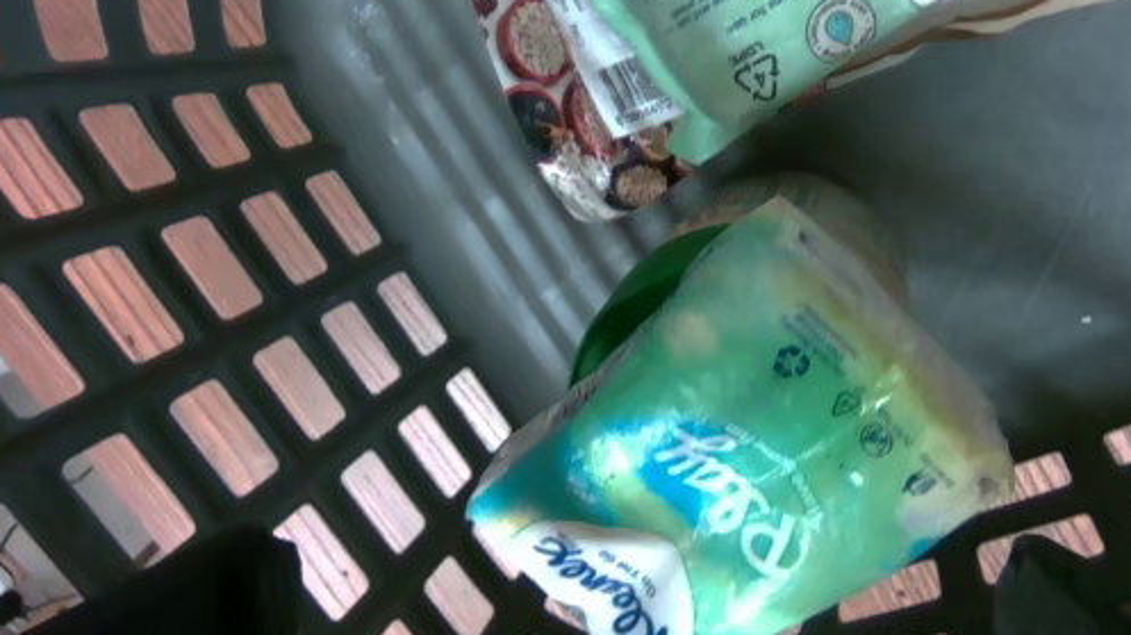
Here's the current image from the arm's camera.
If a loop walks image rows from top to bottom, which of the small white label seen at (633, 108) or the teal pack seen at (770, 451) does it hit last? The teal pack.
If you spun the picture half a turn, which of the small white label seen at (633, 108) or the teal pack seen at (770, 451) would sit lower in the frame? The small white label.
